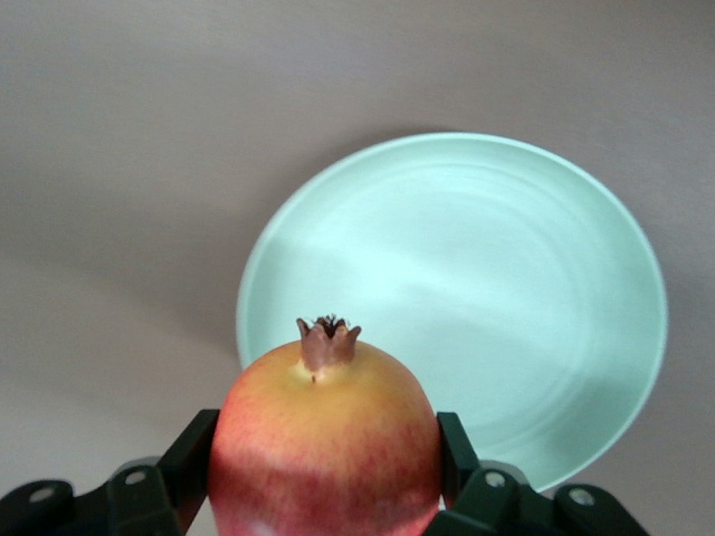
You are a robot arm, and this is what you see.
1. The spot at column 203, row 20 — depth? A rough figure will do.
22 centimetres
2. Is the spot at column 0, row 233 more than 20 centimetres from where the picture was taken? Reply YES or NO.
YES
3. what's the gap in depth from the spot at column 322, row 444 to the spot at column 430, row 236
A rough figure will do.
13 centimetres
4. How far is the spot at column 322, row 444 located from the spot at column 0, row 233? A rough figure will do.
27 centimetres
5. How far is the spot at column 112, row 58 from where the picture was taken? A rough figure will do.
23 centimetres
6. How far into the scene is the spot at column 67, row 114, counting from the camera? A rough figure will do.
24 centimetres
